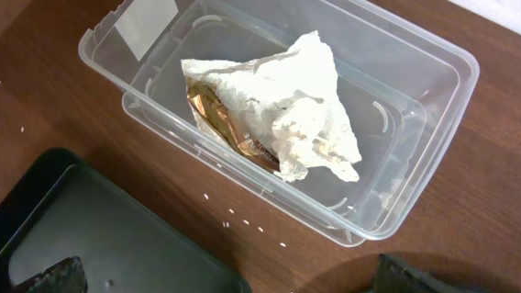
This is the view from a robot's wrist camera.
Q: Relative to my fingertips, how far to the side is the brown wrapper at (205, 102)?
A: Left 2.9 cm.
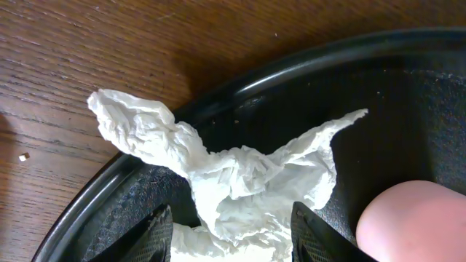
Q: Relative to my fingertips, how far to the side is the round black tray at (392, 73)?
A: Right 7.3 cm.
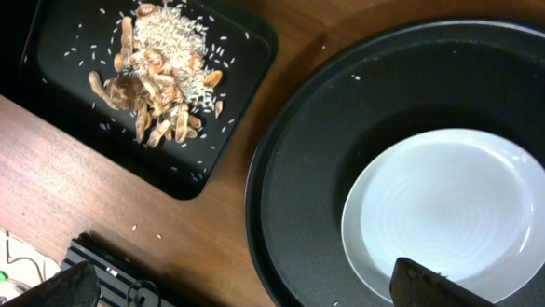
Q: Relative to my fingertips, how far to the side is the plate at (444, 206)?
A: Right 19.3 cm.
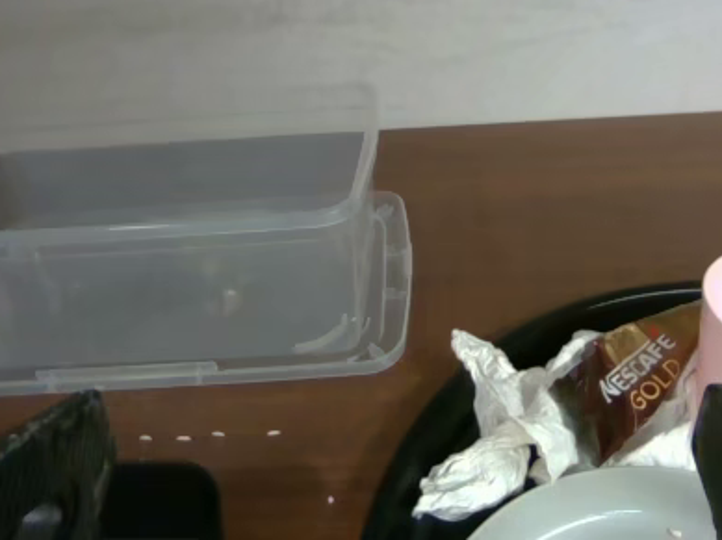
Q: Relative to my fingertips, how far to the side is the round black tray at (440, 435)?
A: Right 1.6 cm.
